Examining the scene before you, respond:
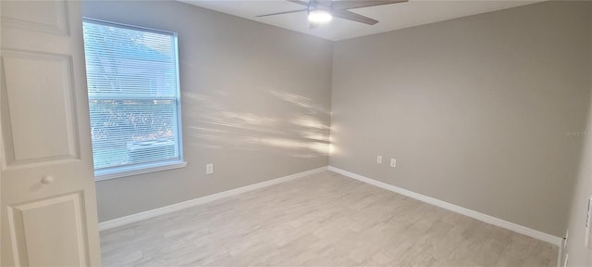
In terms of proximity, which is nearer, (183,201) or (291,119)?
(183,201)

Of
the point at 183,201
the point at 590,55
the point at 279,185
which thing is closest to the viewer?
the point at 590,55

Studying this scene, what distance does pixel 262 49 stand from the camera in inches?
136

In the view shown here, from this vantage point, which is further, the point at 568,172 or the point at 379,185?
the point at 379,185

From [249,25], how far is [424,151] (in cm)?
275

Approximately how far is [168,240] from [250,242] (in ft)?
2.42

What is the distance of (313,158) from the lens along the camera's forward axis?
4391mm

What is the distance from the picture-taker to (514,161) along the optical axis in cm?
266

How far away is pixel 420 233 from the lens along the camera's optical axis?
2.59m

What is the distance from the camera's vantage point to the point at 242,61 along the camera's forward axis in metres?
3.28

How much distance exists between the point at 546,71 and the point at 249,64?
3.08m

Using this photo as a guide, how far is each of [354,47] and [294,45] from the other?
37.1 inches

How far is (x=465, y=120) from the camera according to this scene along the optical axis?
295 cm

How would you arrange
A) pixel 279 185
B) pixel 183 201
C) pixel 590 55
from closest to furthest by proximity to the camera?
pixel 590 55
pixel 183 201
pixel 279 185

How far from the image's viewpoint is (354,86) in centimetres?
407

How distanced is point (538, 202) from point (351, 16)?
2560mm

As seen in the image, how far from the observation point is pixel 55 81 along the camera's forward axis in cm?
128

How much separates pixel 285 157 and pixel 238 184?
845 mm

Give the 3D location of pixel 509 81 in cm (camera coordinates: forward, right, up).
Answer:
(262, 215, 53)

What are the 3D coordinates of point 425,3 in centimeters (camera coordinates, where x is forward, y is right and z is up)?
(250, 125, 125)

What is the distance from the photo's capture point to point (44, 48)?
1.23m

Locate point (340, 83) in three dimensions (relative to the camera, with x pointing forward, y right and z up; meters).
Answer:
(4.27, 0.74, 0.81)

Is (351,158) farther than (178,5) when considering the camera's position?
Yes
